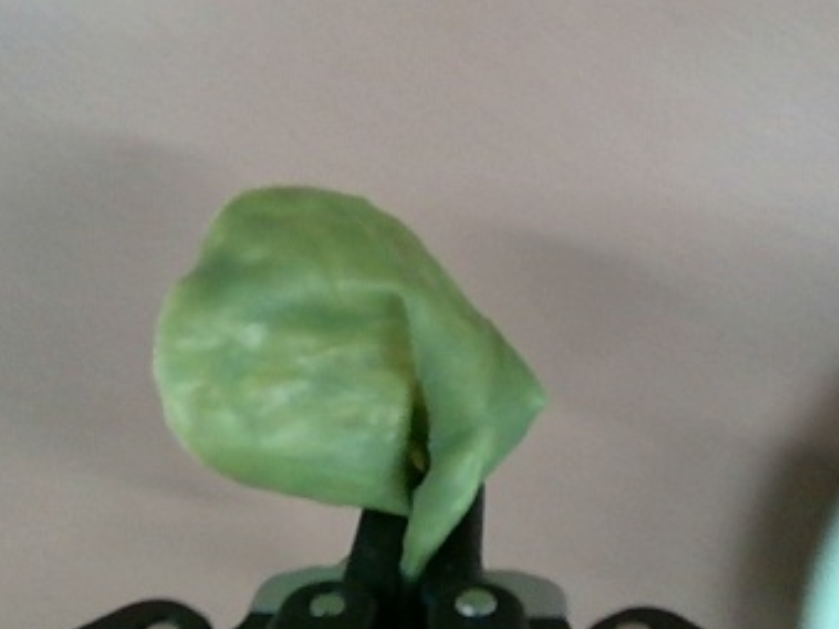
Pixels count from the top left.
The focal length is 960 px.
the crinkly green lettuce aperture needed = 4.9 cm
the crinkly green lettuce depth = 12.4 cm
